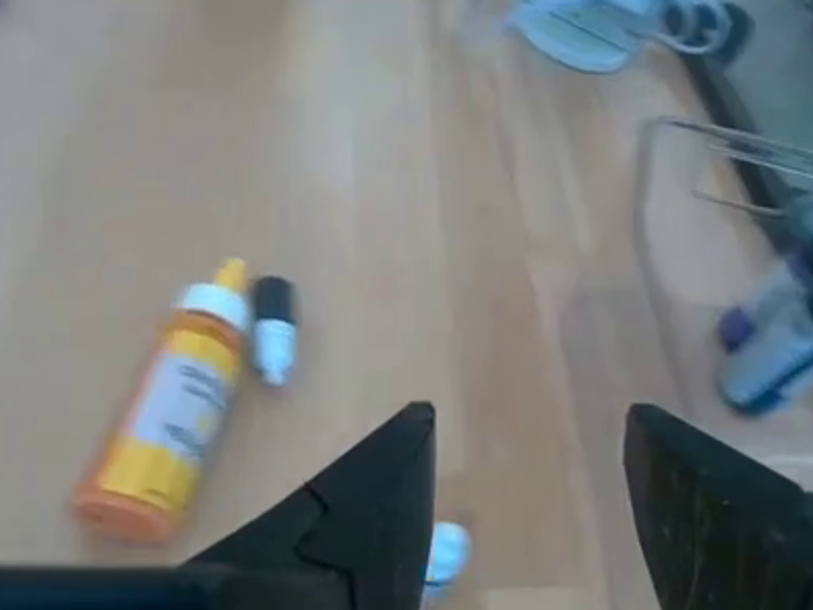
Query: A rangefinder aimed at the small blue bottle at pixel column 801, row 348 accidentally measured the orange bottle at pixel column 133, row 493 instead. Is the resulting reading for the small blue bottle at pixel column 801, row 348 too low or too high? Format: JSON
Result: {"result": "too low"}
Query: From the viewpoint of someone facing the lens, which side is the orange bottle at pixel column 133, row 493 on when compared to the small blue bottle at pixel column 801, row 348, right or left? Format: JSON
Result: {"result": "right"}
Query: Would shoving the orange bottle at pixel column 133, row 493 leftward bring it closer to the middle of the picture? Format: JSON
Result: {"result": "no"}
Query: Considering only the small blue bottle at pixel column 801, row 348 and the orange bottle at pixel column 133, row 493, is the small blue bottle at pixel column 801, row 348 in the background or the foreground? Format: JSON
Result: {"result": "the background"}
